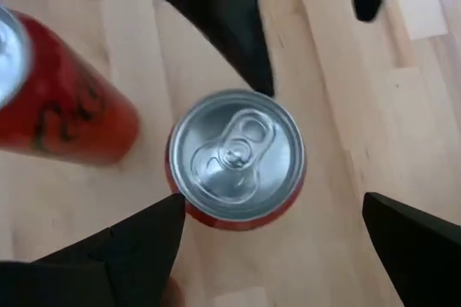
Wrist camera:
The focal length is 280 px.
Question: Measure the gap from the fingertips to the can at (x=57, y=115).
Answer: Around 10.8 cm to the can at (x=57, y=115).

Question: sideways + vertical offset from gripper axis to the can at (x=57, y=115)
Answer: Shift 10.0 cm to the left and 2.8 cm up.

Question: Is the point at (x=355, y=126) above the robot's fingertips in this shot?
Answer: Yes.

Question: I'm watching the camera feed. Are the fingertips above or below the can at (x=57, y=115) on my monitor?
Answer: The fingertips appear below the can at (x=57, y=115) in the shot.

